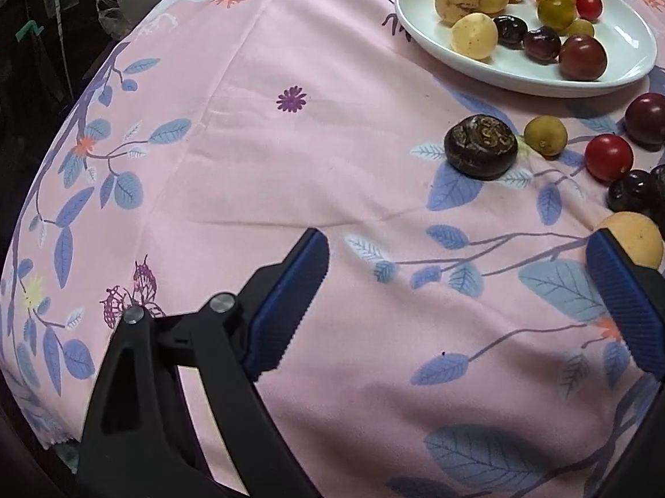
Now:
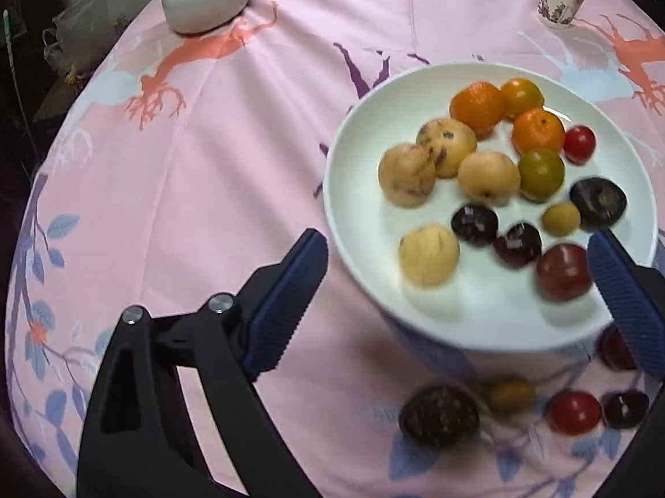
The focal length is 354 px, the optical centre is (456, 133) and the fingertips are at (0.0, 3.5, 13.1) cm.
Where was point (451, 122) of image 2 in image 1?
out of view
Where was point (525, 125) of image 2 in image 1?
out of view
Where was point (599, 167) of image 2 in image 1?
[607, 23]
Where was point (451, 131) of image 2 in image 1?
out of view
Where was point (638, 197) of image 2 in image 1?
[642, 40]
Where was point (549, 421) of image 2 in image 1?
[585, 165]
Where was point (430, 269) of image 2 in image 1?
[475, 38]
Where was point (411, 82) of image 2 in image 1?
out of view
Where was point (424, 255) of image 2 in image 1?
[471, 26]
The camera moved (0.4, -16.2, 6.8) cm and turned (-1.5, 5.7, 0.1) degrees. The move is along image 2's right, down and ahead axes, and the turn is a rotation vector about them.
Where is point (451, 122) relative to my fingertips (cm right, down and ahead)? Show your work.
In image 1: out of view, so can't triangulate
Estimated depth ≈ 27.1 cm
Right of the camera = (x - centre x) · depth / focal length = (451 - 456) · 27.1 / 354 = -0.4 cm
Down from the camera = (y - centre y) · depth / focal length = (122 - 133) · 27.1 / 354 = -0.8 cm
Offset = (right, down, depth) - fingertips = (-0.4, -0.8, 27.1) - (0.0, 3.5, 13.1) = (-0.4, -4.3, 14.0) cm
Between the fingers? no
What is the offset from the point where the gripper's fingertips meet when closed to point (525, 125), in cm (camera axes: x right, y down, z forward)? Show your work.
In image 1: out of view, so can't triangulate
Estimated depth ≈ 28.5 cm
Right of the camera ≈ 5.7 cm
Down from the camera ≈ -0.7 cm
Offset = (right, down, depth) - fingertips = (5.7, -0.7, 28.5) - (0.0, 3.5, 13.1) = (5.7, -4.2, 15.4) cm
Between the fingers? no
